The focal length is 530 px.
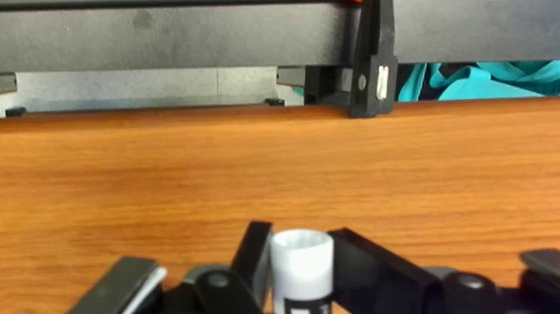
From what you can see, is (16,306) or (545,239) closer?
(16,306)

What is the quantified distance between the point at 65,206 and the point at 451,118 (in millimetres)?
252

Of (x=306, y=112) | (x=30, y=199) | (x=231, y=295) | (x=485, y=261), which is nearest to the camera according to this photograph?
(x=231, y=295)

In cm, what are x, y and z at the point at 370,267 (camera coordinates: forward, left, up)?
(14.8, -2.4, -3.0)

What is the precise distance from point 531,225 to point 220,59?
0.244 metres

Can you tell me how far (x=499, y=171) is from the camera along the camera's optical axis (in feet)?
1.247

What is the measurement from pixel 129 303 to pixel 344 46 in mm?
279

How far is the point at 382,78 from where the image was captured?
1.064ft

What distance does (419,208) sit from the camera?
37.2 cm

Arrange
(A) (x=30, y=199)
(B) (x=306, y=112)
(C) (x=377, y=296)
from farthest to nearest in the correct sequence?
(B) (x=306, y=112) → (A) (x=30, y=199) → (C) (x=377, y=296)

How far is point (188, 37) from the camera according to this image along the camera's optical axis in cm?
33.4

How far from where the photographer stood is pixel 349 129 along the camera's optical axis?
1.145 ft

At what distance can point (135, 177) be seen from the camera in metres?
0.323

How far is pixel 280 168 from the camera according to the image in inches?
13.52

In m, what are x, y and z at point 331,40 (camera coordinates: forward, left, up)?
(0.356, -0.032, 0.075)

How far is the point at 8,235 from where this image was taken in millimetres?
312

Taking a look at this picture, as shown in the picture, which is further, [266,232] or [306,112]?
[306,112]

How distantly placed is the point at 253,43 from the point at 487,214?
19.8cm

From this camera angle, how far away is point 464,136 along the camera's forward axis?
1.211 ft

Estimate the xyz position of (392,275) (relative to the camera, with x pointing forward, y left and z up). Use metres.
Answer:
(0.140, -0.029, -0.031)

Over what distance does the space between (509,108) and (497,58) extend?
36mm

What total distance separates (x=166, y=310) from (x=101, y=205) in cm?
22.0

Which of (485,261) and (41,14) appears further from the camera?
(485,261)
